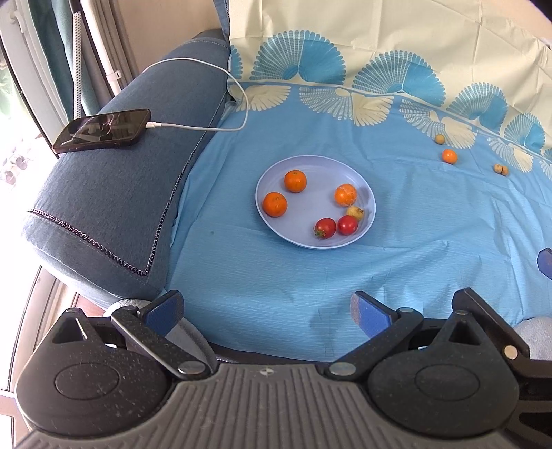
Which is further into the scene, the pale plate located at (x=276, y=176) or point (x=355, y=284)?
the pale plate located at (x=276, y=176)
Ranking the blue sheet located at (x=414, y=242) and point (x=57, y=223) by distance from the camera, which comes out farther?
the blue sheet located at (x=414, y=242)
Locate the phone and estimate the distance from the camera (inches).
(x=104, y=130), 11.5 inches
